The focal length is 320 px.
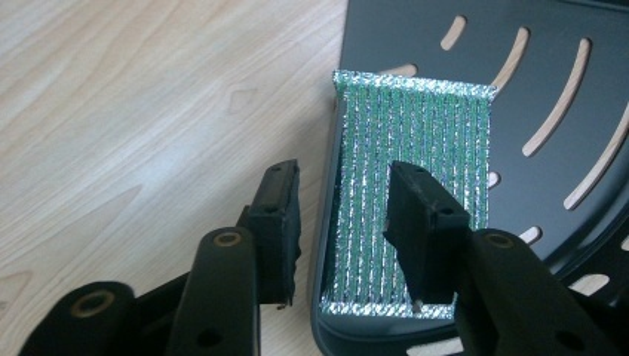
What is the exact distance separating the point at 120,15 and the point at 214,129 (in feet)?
0.28

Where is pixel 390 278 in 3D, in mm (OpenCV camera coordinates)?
(38, 49, 159)

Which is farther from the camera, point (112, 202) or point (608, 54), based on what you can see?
point (608, 54)

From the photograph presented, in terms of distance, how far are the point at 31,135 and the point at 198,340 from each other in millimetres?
194

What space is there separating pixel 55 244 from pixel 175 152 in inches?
3.17

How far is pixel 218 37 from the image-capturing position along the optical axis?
0.611 ft

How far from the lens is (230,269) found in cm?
6.4

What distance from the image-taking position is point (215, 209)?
180 millimetres

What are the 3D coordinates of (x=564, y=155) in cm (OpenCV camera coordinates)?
(15.1, -1.4, 19.2)

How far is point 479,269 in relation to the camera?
65 mm

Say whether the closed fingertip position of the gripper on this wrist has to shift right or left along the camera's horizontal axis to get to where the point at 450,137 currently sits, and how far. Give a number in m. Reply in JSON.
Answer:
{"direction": "right", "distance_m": 0.063}

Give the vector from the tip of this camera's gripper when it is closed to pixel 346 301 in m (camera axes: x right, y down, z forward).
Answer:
(0.006, 0.053, 0.044)

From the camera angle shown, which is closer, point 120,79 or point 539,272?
point 539,272

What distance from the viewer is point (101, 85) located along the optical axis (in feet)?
0.59

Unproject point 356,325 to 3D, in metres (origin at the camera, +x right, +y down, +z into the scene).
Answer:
(0.023, 0.082, 0.178)

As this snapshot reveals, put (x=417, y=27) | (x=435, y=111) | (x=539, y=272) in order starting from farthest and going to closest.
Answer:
(x=417, y=27) > (x=435, y=111) > (x=539, y=272)

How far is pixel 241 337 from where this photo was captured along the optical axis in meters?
0.05

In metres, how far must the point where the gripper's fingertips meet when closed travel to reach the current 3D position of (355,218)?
0.05

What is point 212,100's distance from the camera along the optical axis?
184 millimetres

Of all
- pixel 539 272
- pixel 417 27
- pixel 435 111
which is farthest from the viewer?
pixel 417 27

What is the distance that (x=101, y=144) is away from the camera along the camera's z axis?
178mm

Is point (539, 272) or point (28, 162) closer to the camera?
point (539, 272)

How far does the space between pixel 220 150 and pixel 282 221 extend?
11.8 centimetres

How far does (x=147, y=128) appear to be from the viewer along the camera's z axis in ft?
0.59

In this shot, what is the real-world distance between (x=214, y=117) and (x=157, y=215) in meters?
0.06

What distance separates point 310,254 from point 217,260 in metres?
0.12

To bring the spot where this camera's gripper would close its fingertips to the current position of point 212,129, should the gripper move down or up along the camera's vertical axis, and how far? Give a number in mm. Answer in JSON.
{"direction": "up", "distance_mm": 35}
